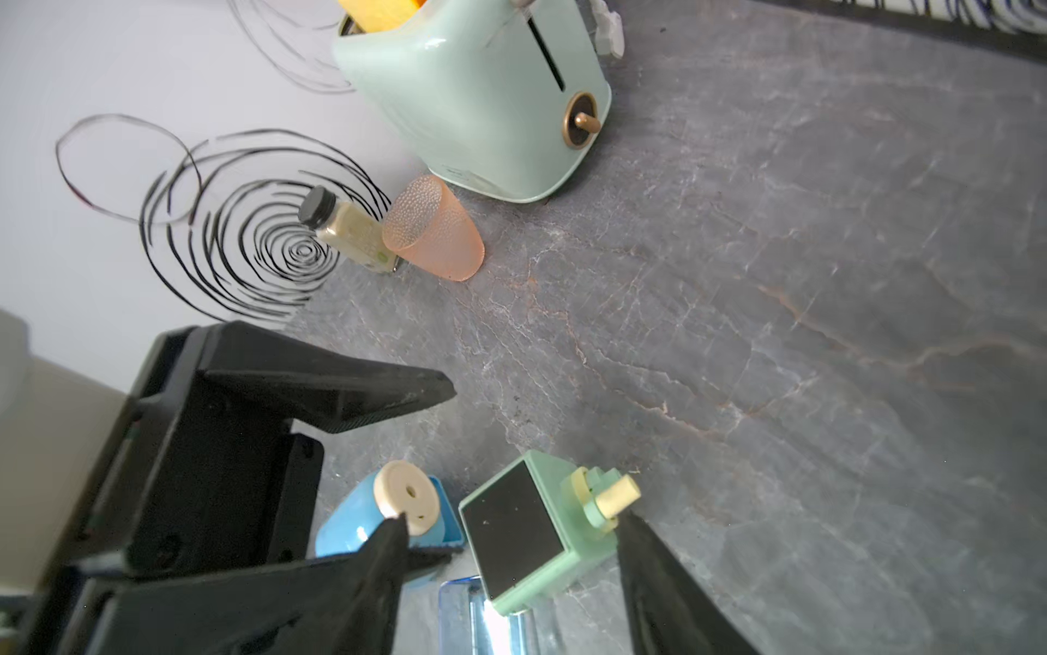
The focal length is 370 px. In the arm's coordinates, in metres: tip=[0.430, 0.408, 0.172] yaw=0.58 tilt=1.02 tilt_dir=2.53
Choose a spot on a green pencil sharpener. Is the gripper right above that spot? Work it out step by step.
Green pencil sharpener: pixel (510, 536)
Spot straight below the gripper: (652, 527)
Offset right in the picture ≈ -0.049 m
Offset up in the picture ≈ -0.004 m
Picture right, in the arm's axes = (cos(yaw), sin(yaw)) = (cos(0.58), sin(0.58)) = (0.836, 0.548)
Picture up, in the arm's axes = (-sin(yaw), cos(yaw)) = (-0.548, 0.836)
Move = offset right * picture right + offset up * picture up = -0.049 * (0.836, 0.548) + (-0.004) * (-0.548, 0.836) = (-0.039, -0.030) m
New position = tip + move = (0.430, 0.408) + (-0.039, -0.030) = (0.391, 0.378) m
Length of the move = sqrt((-0.039)^2 + (-0.030)^2) = 0.049 m
Lined up (within 0.02 m)? 0.049 >= 0.02, so no
